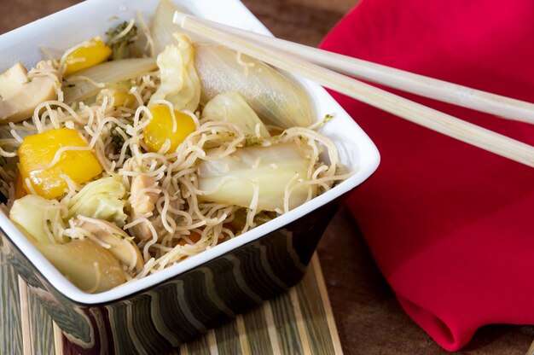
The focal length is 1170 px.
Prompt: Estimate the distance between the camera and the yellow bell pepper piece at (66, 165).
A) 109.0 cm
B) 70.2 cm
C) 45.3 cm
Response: C) 45.3 cm

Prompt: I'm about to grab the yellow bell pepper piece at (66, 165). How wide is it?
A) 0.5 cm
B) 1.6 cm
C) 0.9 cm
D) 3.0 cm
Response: D) 3.0 cm

